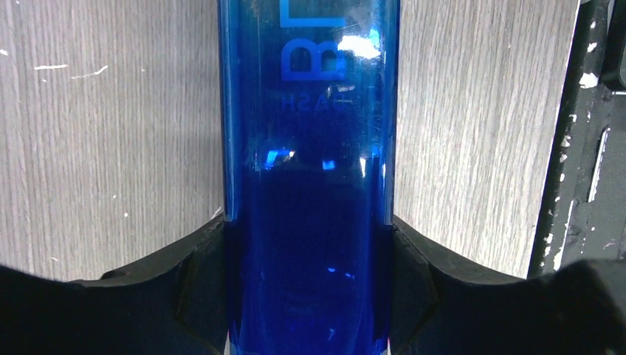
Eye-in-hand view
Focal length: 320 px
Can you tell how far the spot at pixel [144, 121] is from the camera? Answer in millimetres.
168 mm
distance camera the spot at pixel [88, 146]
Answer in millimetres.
171 mm
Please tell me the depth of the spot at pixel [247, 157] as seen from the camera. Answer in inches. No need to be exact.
4 in
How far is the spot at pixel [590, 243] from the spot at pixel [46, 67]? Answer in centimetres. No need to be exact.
31 cm
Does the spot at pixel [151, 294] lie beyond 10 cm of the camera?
Nope
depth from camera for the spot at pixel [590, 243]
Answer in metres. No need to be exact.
0.17 m
